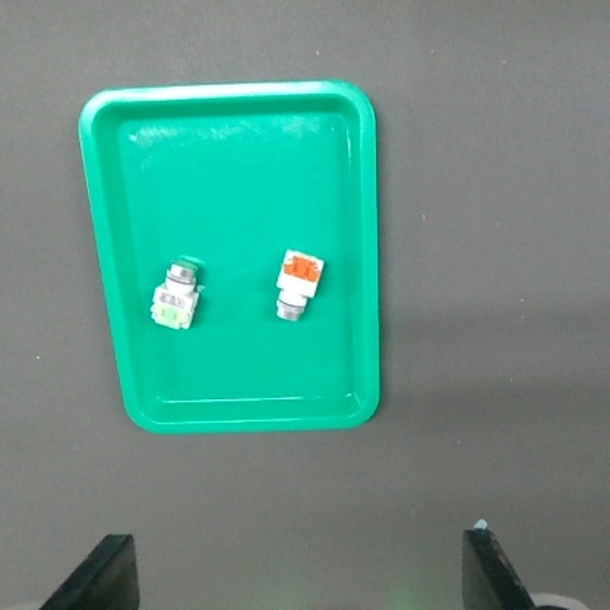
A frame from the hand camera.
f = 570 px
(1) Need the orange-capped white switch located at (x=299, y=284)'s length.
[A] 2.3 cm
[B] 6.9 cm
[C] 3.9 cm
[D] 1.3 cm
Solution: B
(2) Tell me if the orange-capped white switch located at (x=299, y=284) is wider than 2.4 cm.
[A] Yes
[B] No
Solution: A
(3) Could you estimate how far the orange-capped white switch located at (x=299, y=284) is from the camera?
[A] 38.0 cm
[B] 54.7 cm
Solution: B
